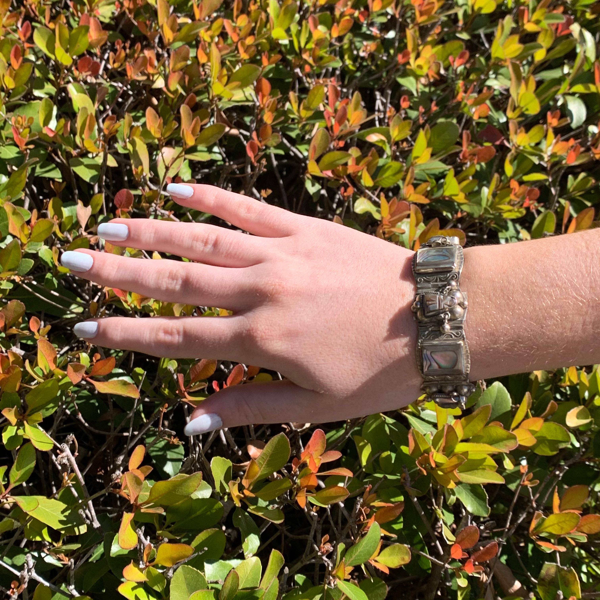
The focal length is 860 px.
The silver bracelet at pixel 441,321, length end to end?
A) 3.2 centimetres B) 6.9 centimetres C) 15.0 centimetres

B) 6.9 centimetres

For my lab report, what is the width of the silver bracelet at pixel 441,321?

1.8 centimetres

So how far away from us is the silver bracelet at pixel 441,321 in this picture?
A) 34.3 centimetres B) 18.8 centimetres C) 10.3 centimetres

A) 34.3 centimetres

